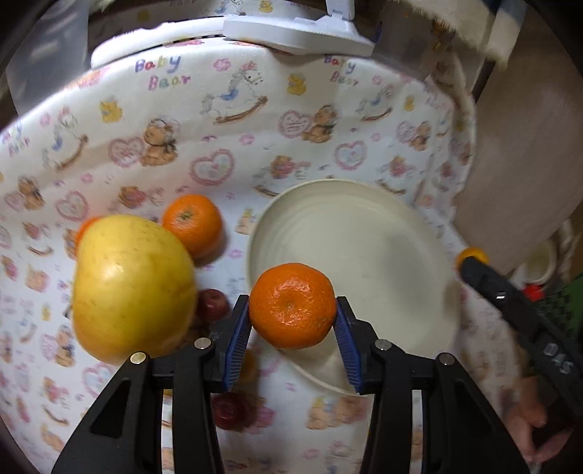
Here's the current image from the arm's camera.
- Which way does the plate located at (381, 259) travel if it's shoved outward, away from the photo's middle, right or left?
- right
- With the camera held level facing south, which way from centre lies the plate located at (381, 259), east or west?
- west
